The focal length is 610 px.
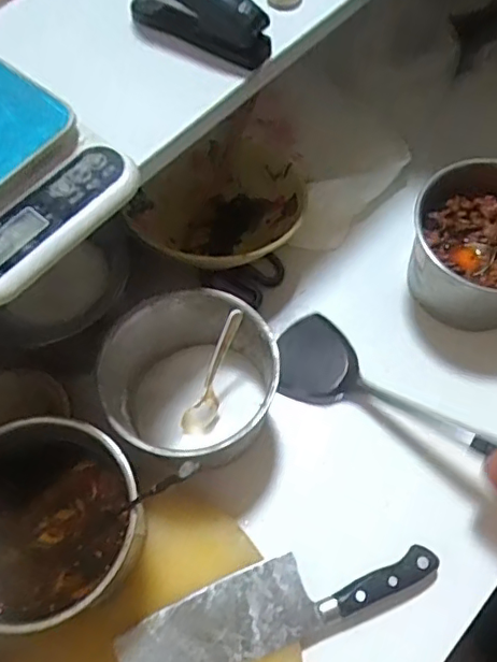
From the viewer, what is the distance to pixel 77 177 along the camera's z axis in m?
0.41

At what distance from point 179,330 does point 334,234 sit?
0.713 ft

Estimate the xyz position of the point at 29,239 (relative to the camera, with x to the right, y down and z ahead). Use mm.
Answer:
(-137, -57, 393)

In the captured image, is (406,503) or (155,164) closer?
(155,164)

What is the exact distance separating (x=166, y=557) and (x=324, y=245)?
37.1 cm

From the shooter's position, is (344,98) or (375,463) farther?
(344,98)

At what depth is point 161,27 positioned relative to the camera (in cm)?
49.4

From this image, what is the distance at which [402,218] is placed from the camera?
27.03 inches

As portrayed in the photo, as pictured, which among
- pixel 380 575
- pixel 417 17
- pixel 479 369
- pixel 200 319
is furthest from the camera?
pixel 417 17

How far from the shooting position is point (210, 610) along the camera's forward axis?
1.679ft

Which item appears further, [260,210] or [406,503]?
[260,210]

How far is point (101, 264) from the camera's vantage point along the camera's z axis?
0.60 metres

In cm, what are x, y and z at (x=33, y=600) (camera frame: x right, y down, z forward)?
(-16.1, 20.3, 45.5)

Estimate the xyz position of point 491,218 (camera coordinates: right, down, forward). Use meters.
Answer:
(0.254, -0.117, 0.635)

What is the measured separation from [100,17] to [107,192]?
0.19 m

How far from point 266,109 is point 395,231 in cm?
21.8

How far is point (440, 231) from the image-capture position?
63.3 centimetres

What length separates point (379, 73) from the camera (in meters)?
0.79

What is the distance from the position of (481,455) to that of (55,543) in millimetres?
368

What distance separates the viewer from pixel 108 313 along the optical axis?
600 millimetres

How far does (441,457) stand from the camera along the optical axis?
569 millimetres

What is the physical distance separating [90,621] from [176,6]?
0.50 metres

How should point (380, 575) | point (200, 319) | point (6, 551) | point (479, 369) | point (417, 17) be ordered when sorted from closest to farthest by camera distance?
1. point (6, 551)
2. point (380, 575)
3. point (200, 319)
4. point (479, 369)
5. point (417, 17)
